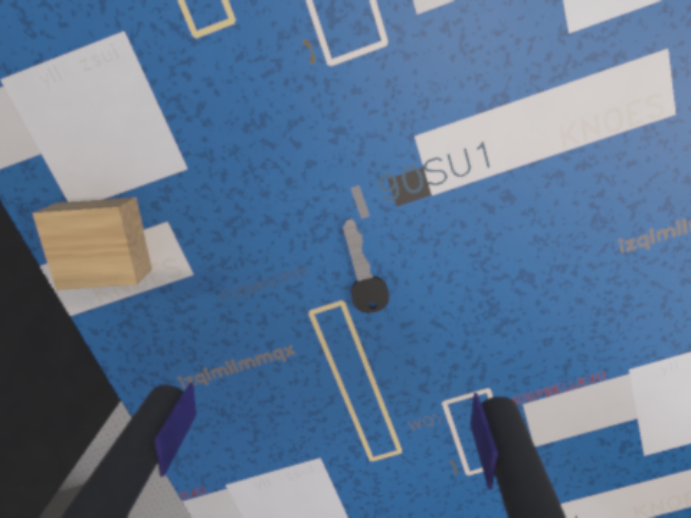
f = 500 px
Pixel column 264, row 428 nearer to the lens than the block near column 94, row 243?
no
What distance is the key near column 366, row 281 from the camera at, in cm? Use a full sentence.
The key near column 366, row 281 appears at a camera distance of 26.3 cm.
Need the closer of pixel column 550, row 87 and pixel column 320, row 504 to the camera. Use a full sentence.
Weighing pixel column 550, row 87 against pixel column 320, row 504 for camera distance, the nearer is pixel column 550, row 87.
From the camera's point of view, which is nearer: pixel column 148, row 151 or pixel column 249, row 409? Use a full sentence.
Between pixel column 148, row 151 and pixel column 249, row 409, the lens is nearest to pixel column 148, row 151.
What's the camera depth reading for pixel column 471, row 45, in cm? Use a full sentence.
The distance from the camera to pixel column 471, row 45 comes out to 22.7 cm.
